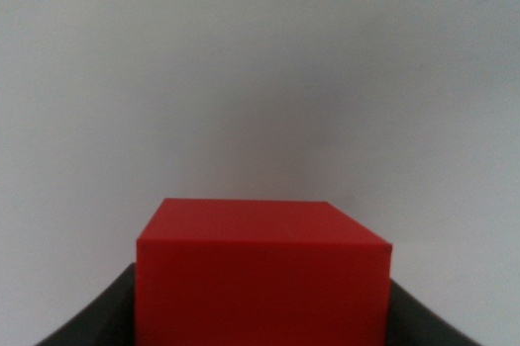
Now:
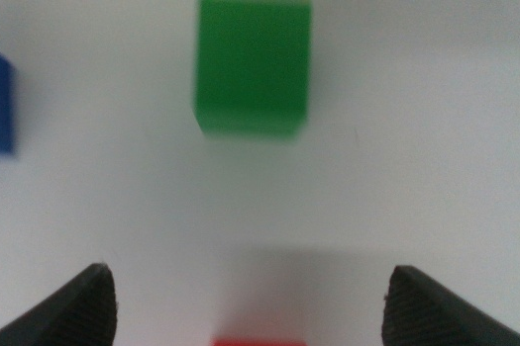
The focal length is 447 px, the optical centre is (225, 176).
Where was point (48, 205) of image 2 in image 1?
out of view
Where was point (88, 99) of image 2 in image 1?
out of view
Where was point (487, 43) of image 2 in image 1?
out of view
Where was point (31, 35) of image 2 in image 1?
out of view
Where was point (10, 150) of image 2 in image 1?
out of view
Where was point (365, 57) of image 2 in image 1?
out of view
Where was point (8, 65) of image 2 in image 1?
out of view
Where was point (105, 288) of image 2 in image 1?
on the gripper
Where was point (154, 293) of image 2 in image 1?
out of view
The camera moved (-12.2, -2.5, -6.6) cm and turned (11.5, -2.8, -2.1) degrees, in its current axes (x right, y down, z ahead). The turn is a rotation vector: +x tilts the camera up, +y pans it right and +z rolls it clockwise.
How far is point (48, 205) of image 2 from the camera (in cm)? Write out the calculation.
Match in image 1: out of view, so can't triangulate
Depth by eye ~ 24.5 cm
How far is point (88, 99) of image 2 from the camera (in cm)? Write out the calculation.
Match in image 1: out of view, so can't triangulate
Depth by eye ~ 24.8 cm
